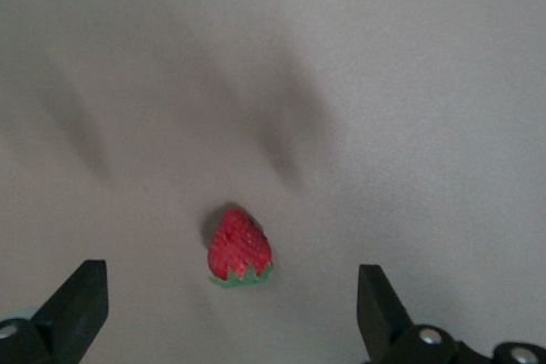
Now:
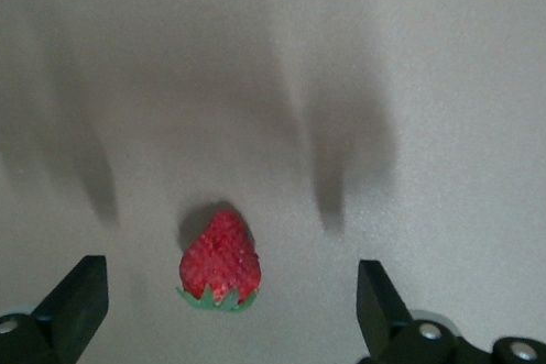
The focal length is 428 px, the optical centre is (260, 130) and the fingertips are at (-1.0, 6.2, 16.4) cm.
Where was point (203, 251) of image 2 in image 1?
[219, 243]
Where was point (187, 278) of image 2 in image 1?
[214, 267]
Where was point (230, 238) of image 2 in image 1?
[238, 228]
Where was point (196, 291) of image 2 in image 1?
[222, 275]
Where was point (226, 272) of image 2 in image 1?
[240, 253]
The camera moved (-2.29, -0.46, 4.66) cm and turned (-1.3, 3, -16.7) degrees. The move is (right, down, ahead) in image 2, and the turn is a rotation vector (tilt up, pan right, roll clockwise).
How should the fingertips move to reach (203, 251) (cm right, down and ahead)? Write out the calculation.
In image 1: (219, 243)
Lens distortion: small
Without the rotation = (219, 243) rotated by (1.3, -3, 16.7) degrees = (167, 214)
Disparity in y = 214 - 251 = -37 px
Pixels from centre = 214 - 130 = 84 px
Depth = (focal length · move down - pixels from centre · move ahead) / disparity = (428 · (-0.46) - 84 · 4.66) / (-37) = (-196.88 - 391.44) / (-37) = -588.32 / (-37) = 15.9 cm
Right of the camera = (x - centre x) · depth / focal length = (203 - 260) · 15.9 / 428 = -2.1 cm
Down from the camera = (y - centre y) · depth / focal length = (251 - 130) · 15.9 / 428 = 4.5 cm
From the fingertips = (right, down, depth) - fingertips = (-2.1, 4.5, 15.9) - (-1.0, 6.2, 16.4) = (-1.1, -1.7, -0.5) cm
Would closing now pinch that exact spot? maybe
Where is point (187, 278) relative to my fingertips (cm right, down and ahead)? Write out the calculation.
In image 1: (214, 267)
Lens distortion: small
Without the rotation = (214, 267) rotated by (1.3, -3, 16.7) degrees = (156, 235)
Disparity in y = 235 - 278 = -43 px
Pixels from centre = 235 - 130 = 105 px
Depth = (focal length · move down - pixels from centre · move ahead) / disparity = (428 · (-0.46) - 105 · 4.66) / (-43) = (-196.88 - 489.3) / (-43) = -686.18 / (-43) = 16.0 cm
Right of the camera = (x - centre x) · depth / focal length = (187 - 260) · 16.0 / 428 = -2.7 cm
Down from the camera = (y - centre y) · depth / focal length = (278 - 130) · 16.0 / 428 = 5.5 cm
From the fingertips = (right, down, depth) - fingertips = (-2.7, 5.5, 16.0) - (-1.0, 6.2, 16.4) = (-1.7, -0.7, -0.4) cm
Would closing now pinch that exact spot? yes
